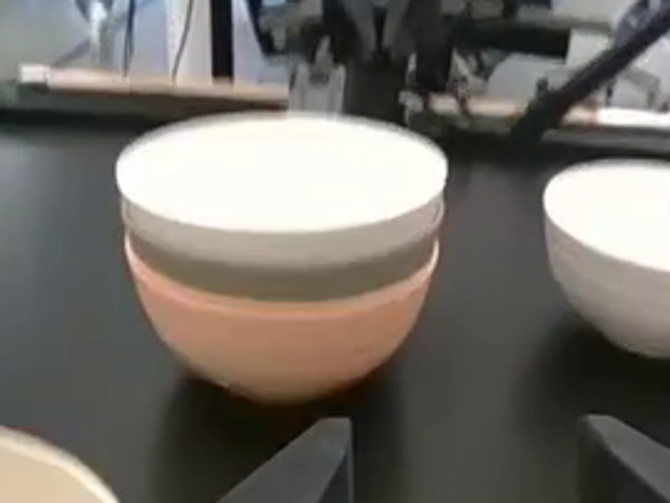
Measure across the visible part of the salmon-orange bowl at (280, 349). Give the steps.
Actual size ≈ 11.8 cm
Edge pixels: (151, 321), (412, 327)
Size in the image = sqrt((412 - 151)^2 + (327 - 321)^2) = 261 px
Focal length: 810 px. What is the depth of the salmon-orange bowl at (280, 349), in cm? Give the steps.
Distance from the camera = focal length * actual size / size in the image = 810 * 11.8 / 261 = 36.6 cm
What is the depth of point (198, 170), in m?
0.399
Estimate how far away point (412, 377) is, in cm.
43.9
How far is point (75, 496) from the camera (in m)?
0.255
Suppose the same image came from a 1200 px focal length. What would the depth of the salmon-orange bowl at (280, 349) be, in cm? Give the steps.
Distance from the camera = focal length * actual size / size in the image = 1200 * 11.8 / 261 = 54.3 cm
